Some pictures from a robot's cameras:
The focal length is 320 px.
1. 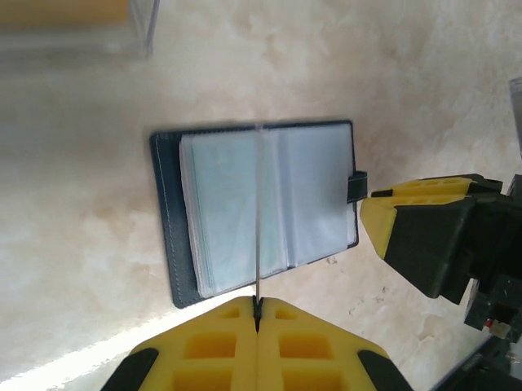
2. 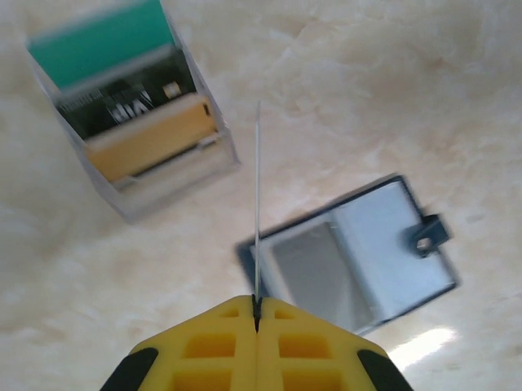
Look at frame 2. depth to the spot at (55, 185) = 26.4 centimeters
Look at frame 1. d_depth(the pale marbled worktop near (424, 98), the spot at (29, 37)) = 16.9 centimeters
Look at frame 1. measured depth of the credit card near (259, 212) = 20.7 centimeters
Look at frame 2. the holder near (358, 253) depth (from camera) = 25.8 centimeters
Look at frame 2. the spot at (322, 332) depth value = 7.1 centimeters
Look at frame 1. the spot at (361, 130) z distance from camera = 26.8 centimeters
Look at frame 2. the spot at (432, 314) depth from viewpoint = 26.1 centimeters
